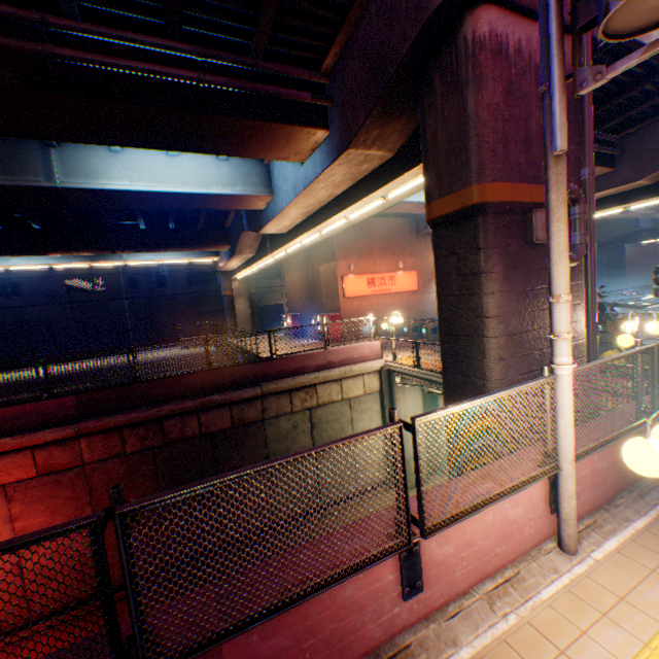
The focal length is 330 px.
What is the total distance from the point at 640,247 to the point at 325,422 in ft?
186

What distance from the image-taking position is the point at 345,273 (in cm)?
2389

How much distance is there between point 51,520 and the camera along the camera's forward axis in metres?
10.6

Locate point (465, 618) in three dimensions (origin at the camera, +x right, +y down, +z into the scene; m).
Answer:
(1.40, 2.96, 3.38)

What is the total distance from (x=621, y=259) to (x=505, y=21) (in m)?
80.9

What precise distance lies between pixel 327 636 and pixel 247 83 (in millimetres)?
9670

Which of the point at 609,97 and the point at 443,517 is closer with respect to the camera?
the point at 443,517

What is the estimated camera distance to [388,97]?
6824mm

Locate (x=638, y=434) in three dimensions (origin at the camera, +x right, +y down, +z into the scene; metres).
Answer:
(4.88, 1.65, 5.20)

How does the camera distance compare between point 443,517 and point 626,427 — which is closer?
point 443,517

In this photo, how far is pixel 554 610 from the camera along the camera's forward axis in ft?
11.2

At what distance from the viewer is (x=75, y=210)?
1809 centimetres

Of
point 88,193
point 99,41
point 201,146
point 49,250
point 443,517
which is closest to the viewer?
point 443,517

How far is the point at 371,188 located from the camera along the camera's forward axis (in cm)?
988

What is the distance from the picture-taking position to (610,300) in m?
27.7

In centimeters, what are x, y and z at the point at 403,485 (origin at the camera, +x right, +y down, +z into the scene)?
(67, 143, 301)

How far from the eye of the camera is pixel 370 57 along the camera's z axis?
22.5 ft

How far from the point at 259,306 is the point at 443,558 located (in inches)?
1880

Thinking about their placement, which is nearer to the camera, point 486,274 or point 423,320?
point 486,274

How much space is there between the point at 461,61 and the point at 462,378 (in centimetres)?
561

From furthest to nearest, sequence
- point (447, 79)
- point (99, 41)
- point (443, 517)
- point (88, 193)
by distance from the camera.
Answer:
point (88, 193) > point (99, 41) > point (447, 79) > point (443, 517)

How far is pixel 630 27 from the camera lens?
3.07m

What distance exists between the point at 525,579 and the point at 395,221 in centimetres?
2470
